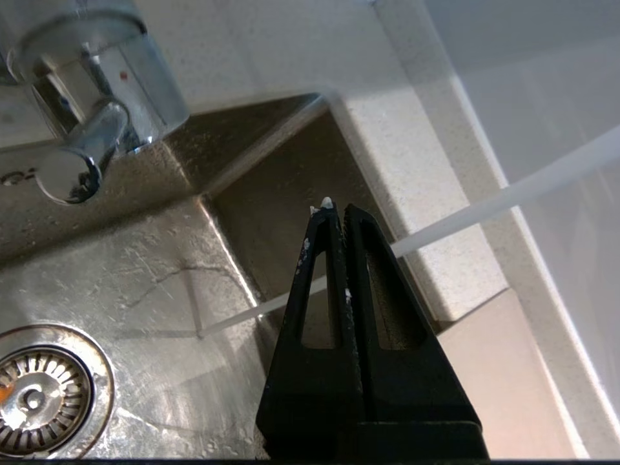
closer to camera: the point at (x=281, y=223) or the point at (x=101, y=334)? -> the point at (x=101, y=334)
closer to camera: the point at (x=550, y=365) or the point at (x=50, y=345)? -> the point at (x=50, y=345)
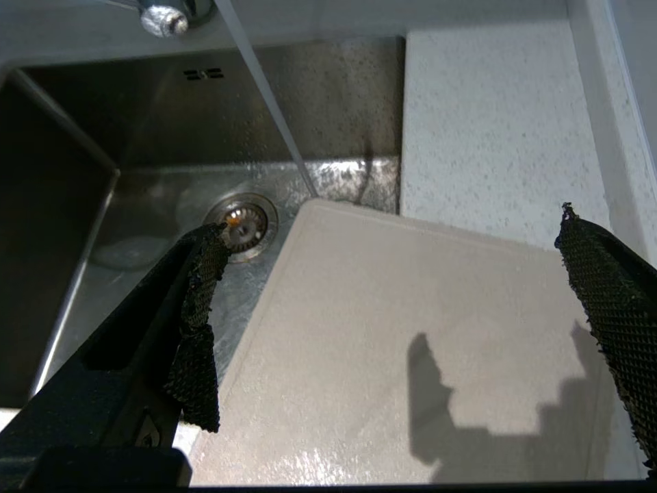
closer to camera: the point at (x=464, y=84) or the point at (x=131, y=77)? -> the point at (x=464, y=84)
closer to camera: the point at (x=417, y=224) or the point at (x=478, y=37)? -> the point at (x=417, y=224)
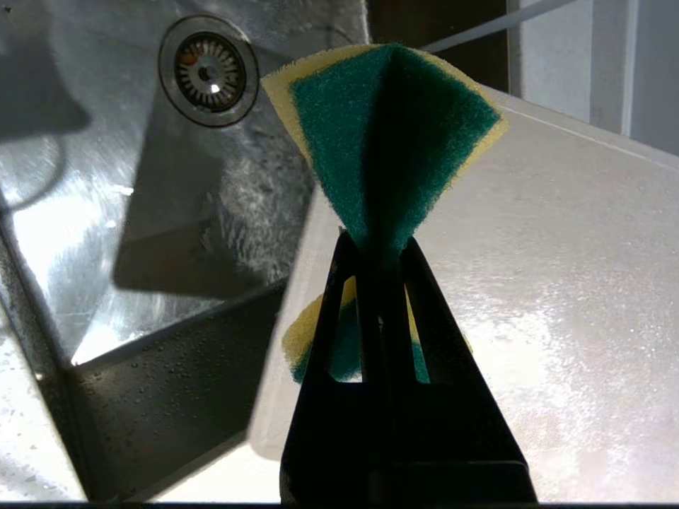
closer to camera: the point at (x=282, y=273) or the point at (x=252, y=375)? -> the point at (x=252, y=375)
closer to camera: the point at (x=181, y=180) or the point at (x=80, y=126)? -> the point at (x=80, y=126)
